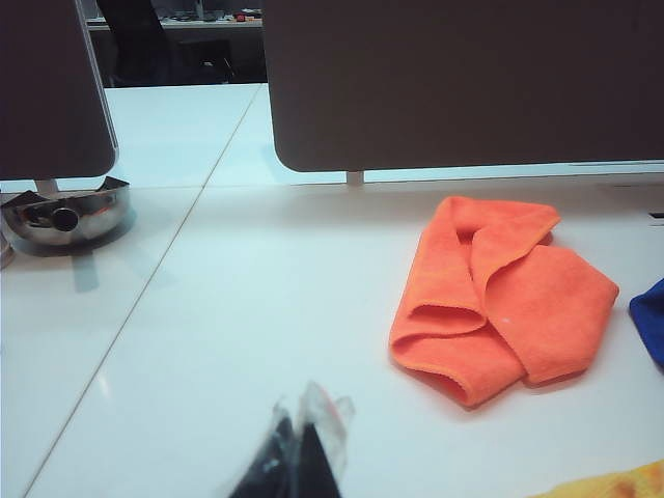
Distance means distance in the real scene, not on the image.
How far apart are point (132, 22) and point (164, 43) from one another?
0.703 feet

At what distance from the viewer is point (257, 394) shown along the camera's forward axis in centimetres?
30.7

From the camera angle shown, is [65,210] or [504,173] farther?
[504,173]

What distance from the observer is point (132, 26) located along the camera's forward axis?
2752 mm

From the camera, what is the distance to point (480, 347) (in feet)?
1.060

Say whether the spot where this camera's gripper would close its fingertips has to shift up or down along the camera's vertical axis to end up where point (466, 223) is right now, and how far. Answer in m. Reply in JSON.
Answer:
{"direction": "up", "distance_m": 0.064}

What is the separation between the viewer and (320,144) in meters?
0.584

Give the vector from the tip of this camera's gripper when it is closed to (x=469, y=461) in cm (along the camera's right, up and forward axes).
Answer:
(8.0, -7.9, 16.6)

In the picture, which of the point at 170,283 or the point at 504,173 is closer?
the point at 170,283

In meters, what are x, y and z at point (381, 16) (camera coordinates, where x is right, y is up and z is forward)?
(0.044, 0.253, 0.511)

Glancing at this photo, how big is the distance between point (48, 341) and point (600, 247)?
19.37 inches

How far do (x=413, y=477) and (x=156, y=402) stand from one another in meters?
0.167

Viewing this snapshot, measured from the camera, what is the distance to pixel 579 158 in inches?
24.03

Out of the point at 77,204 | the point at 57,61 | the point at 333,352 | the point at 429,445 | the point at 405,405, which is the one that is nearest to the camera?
the point at 429,445

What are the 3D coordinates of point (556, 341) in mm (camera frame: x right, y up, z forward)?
(146, -62, 320)

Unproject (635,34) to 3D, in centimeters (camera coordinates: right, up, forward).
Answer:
(33.4, 24.4, 53.3)

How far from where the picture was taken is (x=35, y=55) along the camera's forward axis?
505 millimetres

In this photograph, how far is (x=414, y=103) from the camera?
1.844 feet

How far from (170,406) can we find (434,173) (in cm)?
46.8

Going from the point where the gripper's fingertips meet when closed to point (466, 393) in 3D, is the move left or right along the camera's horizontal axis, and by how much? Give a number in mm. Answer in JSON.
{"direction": "right", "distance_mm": 89}

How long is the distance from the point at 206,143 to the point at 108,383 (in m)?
0.545

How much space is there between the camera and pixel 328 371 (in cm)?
32.4

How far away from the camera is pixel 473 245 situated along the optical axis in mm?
439

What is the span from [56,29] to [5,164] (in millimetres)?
181

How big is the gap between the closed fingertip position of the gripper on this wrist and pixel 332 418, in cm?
20.5

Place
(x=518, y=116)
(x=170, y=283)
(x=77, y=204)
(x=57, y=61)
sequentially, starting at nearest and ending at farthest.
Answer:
(x=170, y=283) < (x=77, y=204) < (x=57, y=61) < (x=518, y=116)

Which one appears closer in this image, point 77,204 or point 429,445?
point 429,445
